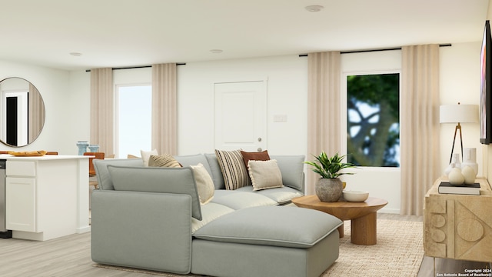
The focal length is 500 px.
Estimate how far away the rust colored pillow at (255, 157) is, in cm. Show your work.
Edge pixels: (242, 159), (270, 159)
Actual size ≈ 31.9 cm
Apparent size = 270 − 242 = 28 px
Distance = focal length × actual size / apparent size = 500 × 31.9 / 28 = 569.6 cm
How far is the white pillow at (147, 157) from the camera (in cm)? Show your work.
Edge pixels: (140, 154), (158, 154)
Actual size ≈ 17.1 cm
Apparent size = 158 − 140 = 18 px
Distance = focal length × actual size / apparent size = 500 × 17.1 / 18 = 475.0 cm
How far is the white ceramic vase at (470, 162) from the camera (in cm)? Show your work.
Edge pixels: (475, 147), (475, 175)
Actual size ≈ 29.2 cm
Apparent size = 175 − 147 = 28 px
Distance = focal length × actual size / apparent size = 500 × 29.2 / 28 = 521.4 cm
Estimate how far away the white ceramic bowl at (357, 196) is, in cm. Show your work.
Edge pixels: (343, 195), (368, 196)
Actual size ≈ 23.9 cm
Apparent size = √((368 − 343)² + (196 − 195)²) = 25 px
Distance = focal length × actual size / apparent size = 500 × 23.9 / 25 = 478.0 cm
